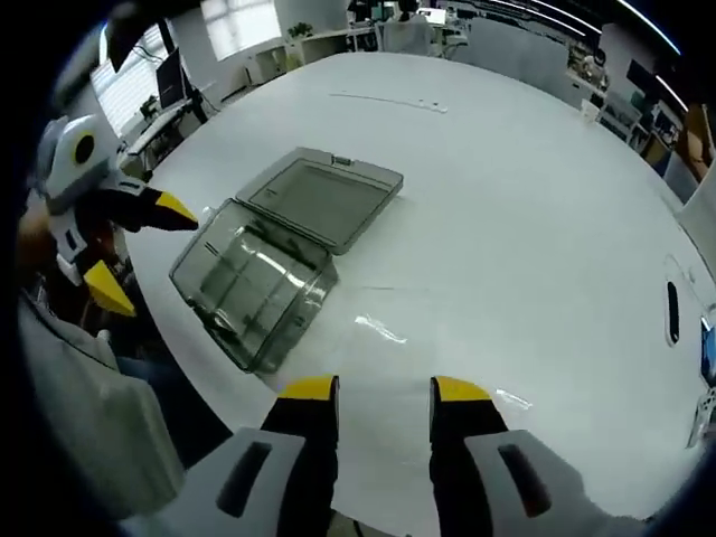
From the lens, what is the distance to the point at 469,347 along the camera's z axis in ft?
0.603

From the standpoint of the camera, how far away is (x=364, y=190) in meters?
0.257

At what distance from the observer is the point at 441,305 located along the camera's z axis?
0.203 meters

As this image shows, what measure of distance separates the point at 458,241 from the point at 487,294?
0.063 m

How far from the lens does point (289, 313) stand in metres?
0.161

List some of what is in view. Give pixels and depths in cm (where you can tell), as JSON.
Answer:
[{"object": "clear plastic box", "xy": [252, 280]}, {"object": "black pen", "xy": [671, 304]}, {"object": "round white table", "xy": [503, 201], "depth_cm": 25.5}]

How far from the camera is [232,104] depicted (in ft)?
1.845

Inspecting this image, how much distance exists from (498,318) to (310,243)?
180mm

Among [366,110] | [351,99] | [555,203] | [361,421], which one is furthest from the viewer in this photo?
[351,99]

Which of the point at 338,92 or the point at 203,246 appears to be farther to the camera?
the point at 338,92

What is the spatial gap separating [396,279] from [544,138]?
454 millimetres

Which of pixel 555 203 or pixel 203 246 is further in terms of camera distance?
pixel 555 203

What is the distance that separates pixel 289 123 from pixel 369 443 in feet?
1.741

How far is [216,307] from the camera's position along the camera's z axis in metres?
0.214

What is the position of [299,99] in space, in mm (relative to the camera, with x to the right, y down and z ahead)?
(-200, -447, 462)

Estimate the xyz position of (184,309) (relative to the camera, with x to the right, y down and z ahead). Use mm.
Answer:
(-237, 45, 215)

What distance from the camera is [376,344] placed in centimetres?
19.1

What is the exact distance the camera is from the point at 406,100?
404 mm
